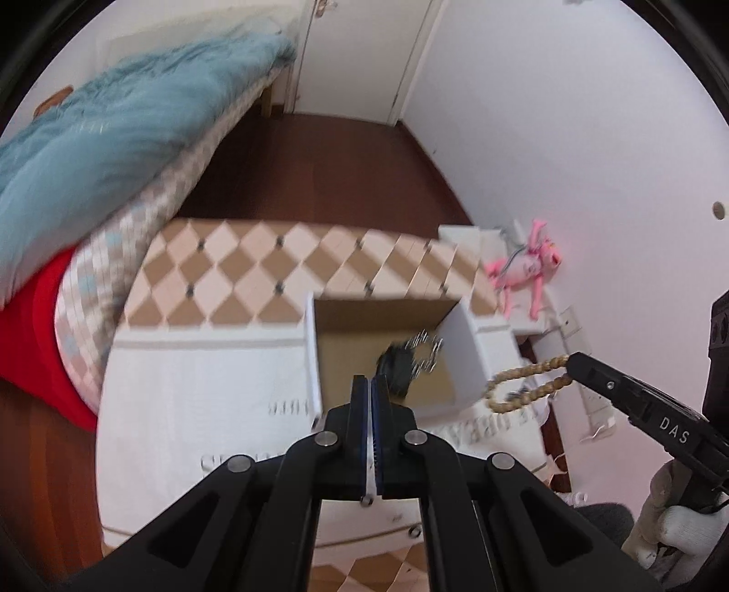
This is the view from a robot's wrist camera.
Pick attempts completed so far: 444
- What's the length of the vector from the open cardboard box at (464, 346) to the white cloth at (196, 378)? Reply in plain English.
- The straight-line distance between the open cardboard box at (464, 346) and the white cloth at (196, 378) is 30.6 cm.
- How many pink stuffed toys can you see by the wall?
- One
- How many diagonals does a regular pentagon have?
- Five
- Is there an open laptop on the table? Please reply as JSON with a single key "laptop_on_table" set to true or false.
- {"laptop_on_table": false}
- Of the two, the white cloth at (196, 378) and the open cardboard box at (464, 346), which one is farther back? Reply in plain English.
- Given the white cloth at (196, 378) and the open cardboard box at (464, 346), the farther one from the lens is the open cardboard box.
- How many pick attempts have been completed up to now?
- 444 pick attempts
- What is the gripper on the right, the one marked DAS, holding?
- It is holding a loop of light brown beads.
